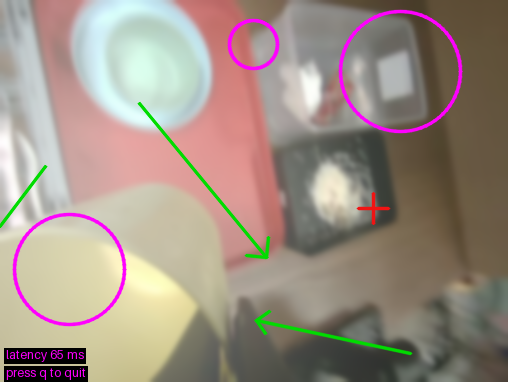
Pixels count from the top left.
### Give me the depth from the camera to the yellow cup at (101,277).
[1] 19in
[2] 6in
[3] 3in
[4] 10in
2

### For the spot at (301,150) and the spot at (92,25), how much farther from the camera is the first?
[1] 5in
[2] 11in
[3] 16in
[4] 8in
4

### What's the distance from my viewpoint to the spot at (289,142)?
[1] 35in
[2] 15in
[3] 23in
3

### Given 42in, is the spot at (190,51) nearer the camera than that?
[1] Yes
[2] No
1

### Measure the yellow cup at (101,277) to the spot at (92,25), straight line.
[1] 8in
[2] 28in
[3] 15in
3

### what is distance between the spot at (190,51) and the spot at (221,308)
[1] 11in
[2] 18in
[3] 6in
2

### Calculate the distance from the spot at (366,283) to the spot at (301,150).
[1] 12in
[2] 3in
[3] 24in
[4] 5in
1

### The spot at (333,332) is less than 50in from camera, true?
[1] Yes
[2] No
1

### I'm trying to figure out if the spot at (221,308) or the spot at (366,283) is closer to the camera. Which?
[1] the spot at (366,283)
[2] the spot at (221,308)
2

